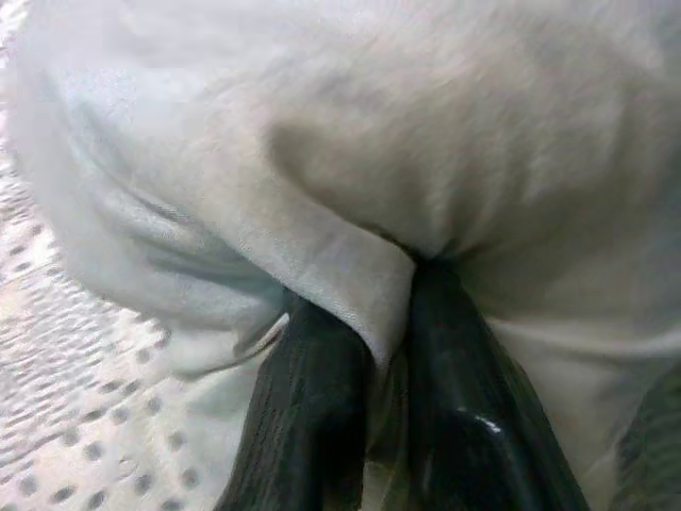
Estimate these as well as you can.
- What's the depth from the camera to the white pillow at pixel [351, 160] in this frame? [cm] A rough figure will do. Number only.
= 7
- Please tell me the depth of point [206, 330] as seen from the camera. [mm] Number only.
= 100
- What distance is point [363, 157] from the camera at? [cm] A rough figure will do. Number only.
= 7
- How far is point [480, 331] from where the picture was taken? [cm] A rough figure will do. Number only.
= 6
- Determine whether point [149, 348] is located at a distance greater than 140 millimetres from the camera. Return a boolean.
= True
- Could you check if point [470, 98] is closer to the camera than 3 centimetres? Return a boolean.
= False
